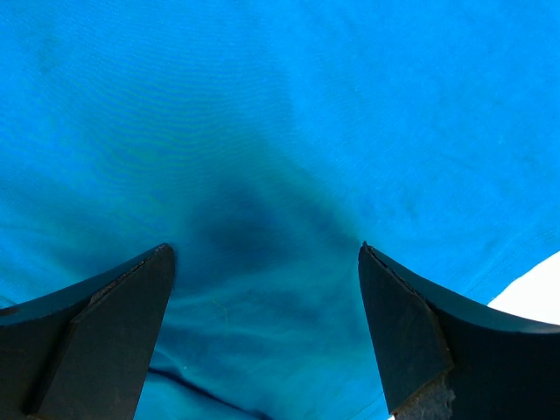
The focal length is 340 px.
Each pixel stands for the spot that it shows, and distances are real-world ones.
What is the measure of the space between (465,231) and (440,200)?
23 millimetres

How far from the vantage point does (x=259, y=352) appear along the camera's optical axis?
0.174 meters

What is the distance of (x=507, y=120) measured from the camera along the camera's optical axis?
163 mm

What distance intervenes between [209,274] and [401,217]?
9.6 centimetres

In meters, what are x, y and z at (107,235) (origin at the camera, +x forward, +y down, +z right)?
(0.149, 0.009, -0.076)

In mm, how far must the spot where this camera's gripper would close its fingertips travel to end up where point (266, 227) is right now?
14

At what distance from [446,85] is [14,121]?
18.3 centimetres

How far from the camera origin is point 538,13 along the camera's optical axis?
15.3 centimetres

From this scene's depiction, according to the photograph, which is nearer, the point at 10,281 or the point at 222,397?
the point at 10,281

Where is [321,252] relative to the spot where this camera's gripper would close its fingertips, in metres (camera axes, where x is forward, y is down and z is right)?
(0.015, 0.001, 0.026)

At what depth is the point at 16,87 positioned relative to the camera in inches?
5.17

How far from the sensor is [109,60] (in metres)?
0.134

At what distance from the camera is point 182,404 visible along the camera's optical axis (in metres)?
0.173

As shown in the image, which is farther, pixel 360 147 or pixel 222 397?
pixel 222 397

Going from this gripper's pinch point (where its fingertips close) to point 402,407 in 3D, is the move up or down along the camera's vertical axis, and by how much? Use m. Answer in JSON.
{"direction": "down", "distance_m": 0.039}

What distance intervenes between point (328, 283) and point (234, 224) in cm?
5.5

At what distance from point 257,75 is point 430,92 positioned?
0.259 ft

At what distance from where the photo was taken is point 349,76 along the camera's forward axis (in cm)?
14.8

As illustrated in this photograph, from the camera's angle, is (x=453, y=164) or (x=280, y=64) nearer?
(x=280, y=64)

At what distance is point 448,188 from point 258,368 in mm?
132

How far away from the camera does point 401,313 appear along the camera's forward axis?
0.321 ft

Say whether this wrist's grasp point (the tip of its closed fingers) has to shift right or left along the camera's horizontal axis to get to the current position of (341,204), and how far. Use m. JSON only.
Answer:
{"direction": "right", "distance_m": 0.035}

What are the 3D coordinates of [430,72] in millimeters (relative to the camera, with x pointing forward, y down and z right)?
(152, -64, 67)

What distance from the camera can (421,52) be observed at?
150mm

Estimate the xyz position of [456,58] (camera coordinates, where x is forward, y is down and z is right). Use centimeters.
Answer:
(15.2, -7.1, 7.9)
